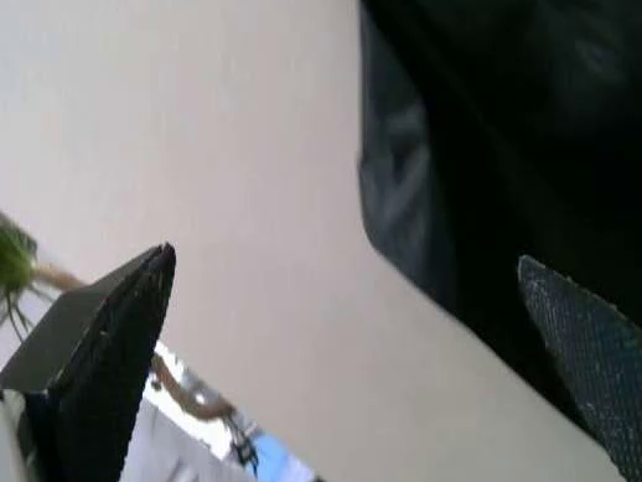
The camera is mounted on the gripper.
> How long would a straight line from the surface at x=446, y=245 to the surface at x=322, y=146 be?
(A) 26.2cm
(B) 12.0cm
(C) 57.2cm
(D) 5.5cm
B
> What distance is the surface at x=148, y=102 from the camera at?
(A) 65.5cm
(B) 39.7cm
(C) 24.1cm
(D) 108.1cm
B
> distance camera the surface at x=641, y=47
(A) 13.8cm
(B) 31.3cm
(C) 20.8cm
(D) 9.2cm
C
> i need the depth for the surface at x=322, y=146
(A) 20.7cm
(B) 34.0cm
B
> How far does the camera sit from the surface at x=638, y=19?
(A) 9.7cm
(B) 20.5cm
B
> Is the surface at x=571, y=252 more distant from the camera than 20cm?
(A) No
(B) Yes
B
